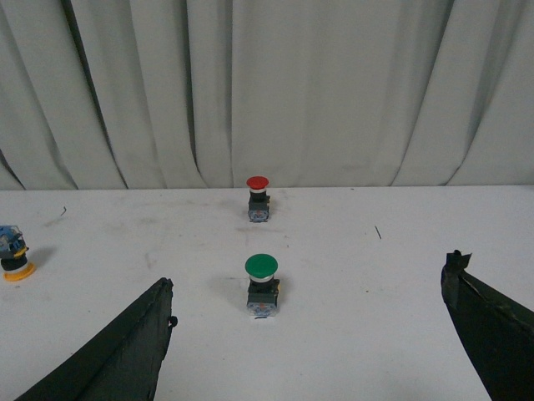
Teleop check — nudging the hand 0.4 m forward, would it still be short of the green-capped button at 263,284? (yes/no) No
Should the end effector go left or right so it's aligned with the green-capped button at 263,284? Left
